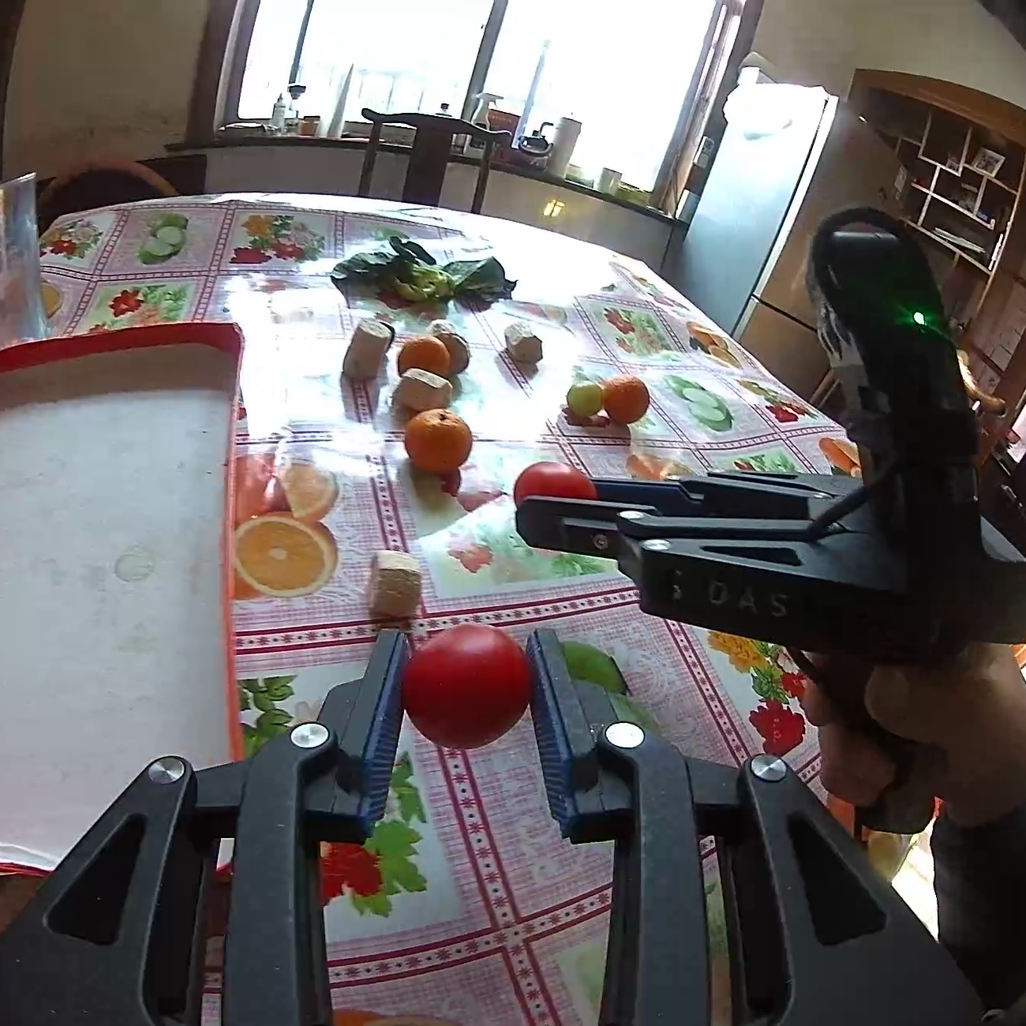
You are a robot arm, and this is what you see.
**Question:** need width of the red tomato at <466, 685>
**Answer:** 1.2 in

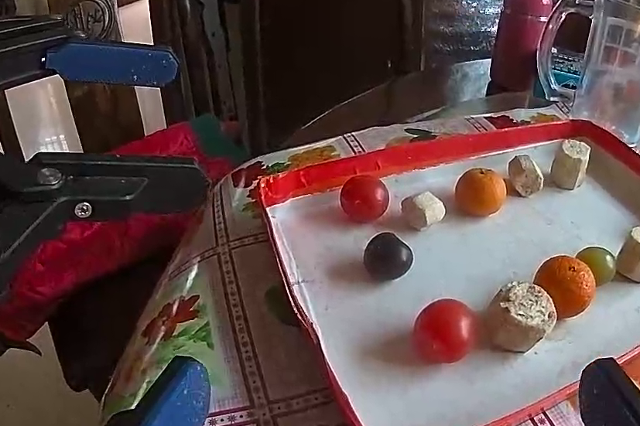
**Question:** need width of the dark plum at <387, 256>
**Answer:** 1.1 in

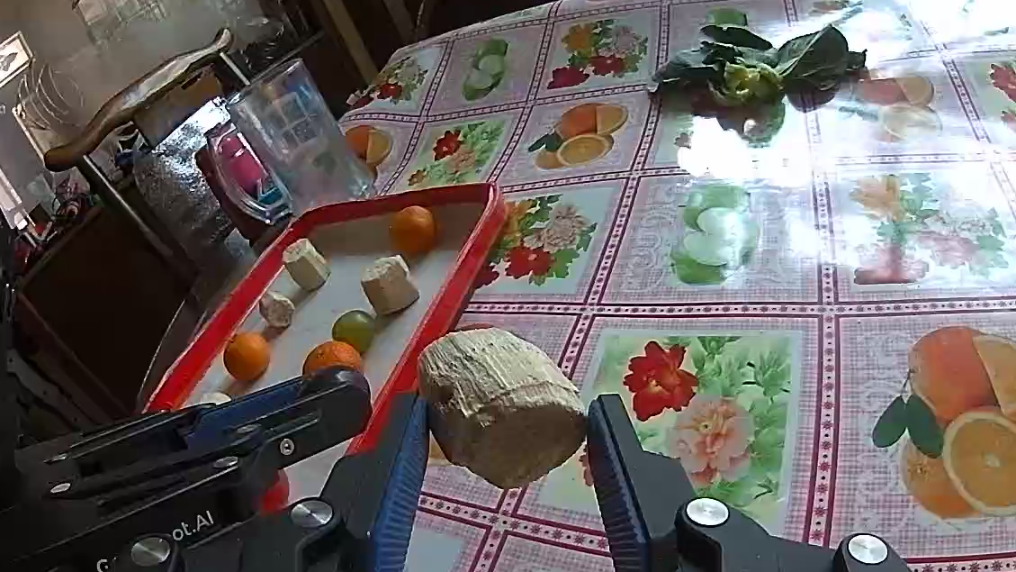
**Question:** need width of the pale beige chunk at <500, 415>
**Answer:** 1.2 in

